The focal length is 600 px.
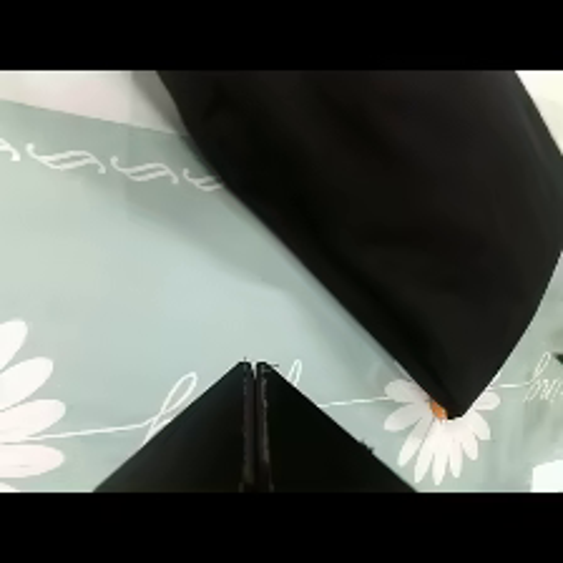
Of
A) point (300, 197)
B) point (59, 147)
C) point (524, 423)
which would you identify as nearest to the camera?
point (59, 147)

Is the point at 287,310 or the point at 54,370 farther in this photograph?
the point at 287,310

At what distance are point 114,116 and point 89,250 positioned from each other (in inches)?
2.24

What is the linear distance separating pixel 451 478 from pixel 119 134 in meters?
0.302

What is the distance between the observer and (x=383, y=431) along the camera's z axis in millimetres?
358

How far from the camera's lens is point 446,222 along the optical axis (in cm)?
34.5

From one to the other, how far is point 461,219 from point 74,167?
8.61 inches

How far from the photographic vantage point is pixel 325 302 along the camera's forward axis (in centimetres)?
32.6

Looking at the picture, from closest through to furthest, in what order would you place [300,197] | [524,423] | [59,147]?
[59,147] < [300,197] < [524,423]

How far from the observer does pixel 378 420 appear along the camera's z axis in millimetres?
355

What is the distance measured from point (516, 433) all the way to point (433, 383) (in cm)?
11.6

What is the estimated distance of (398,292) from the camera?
340 millimetres

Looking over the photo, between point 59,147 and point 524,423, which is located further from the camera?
point 524,423

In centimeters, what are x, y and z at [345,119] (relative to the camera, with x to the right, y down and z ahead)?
(4.2, -8.7, 30.5)

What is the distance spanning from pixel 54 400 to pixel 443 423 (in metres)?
0.252

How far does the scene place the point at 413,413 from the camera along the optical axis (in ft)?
1.223

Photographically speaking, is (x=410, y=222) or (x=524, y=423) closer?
(x=410, y=222)

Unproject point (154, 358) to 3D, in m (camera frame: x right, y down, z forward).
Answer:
(-0.048, 0.030, 0.270)

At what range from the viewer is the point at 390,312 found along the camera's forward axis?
345 millimetres

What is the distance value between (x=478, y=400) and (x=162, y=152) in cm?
27.6

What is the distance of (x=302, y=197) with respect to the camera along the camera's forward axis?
0.306 m

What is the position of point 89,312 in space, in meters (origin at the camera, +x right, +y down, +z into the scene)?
(-0.072, 0.009, 0.252)

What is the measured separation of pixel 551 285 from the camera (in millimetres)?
454
